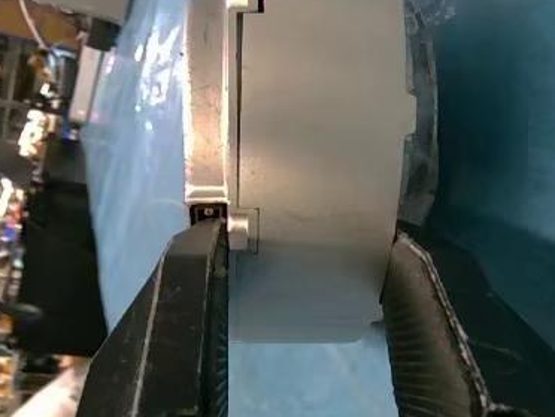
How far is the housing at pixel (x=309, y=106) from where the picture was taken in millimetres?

84 millimetres.

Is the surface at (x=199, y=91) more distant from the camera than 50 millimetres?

Yes.

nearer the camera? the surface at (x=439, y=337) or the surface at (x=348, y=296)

The surface at (x=439, y=337).

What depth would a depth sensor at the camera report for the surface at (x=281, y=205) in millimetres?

85 millimetres.

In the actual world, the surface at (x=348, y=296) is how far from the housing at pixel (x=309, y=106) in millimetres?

31 millimetres.

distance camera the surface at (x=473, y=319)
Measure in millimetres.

70 millimetres.

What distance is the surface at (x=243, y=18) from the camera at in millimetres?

86 millimetres.

